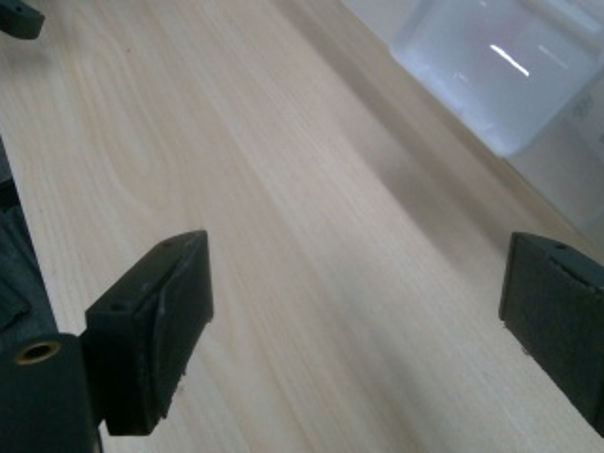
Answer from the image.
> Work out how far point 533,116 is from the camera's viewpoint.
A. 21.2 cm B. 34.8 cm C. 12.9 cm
C
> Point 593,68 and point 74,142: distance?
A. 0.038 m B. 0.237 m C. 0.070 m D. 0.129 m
B
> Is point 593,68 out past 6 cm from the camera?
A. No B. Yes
B
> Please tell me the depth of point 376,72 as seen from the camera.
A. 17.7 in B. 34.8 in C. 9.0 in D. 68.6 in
C
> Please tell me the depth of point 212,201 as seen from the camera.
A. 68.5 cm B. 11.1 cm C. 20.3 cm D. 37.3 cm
C
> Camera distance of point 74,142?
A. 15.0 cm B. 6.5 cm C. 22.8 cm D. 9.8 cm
C
